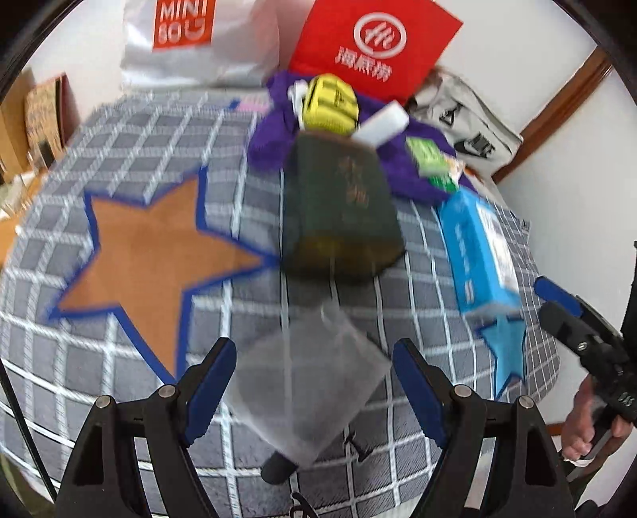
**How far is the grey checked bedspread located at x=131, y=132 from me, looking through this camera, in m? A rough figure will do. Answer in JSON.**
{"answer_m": 0.18}

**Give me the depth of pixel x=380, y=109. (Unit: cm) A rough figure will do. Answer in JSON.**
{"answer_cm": 35}

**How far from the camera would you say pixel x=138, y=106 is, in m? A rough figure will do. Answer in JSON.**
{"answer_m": 0.20}

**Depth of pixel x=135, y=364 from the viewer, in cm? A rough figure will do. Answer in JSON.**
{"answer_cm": 12}

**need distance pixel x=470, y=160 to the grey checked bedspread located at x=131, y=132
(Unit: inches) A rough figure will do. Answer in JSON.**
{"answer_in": 25}

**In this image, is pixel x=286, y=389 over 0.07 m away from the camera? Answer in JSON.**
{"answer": true}

